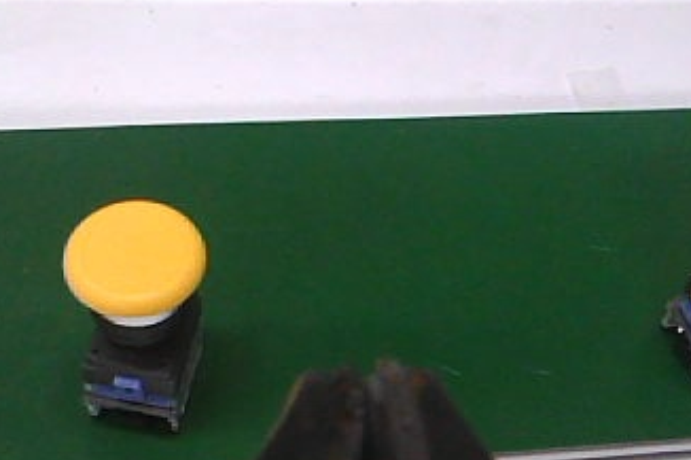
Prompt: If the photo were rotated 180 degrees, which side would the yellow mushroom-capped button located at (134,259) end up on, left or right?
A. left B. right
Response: B.

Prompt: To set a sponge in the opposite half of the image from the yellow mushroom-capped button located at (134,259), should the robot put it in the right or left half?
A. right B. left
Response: A.

